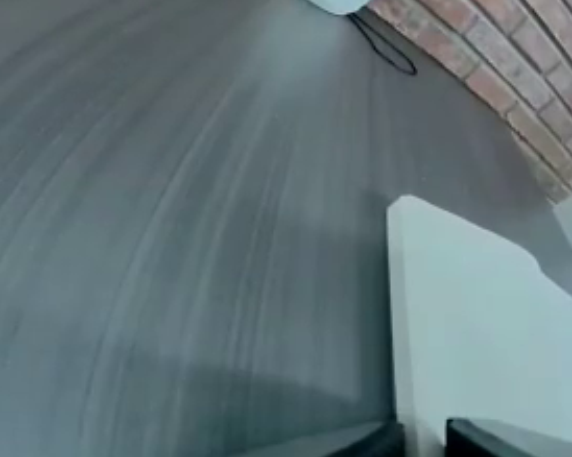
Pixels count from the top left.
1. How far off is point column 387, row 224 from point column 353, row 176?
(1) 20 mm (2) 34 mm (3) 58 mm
(2) 34 mm
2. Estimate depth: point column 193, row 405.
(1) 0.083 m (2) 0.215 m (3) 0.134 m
(1) 0.083 m
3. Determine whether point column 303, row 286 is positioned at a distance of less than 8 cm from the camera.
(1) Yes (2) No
(2) No
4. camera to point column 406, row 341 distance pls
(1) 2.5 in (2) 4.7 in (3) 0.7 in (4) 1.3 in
(2) 4.7 in
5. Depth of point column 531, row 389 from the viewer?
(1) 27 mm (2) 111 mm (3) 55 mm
(2) 111 mm
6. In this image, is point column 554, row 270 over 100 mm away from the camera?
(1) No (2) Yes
(2) Yes
